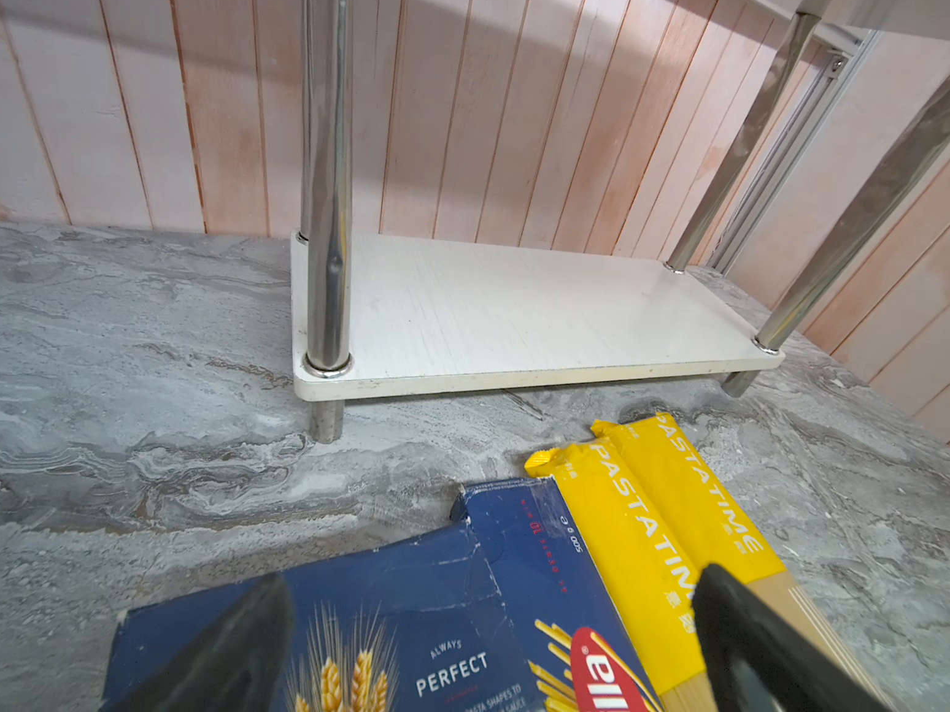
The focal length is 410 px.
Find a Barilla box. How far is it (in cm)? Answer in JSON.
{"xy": [382, 628], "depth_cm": 15.7}
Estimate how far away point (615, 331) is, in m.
0.378
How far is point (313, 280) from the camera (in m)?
0.221
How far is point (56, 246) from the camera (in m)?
0.374
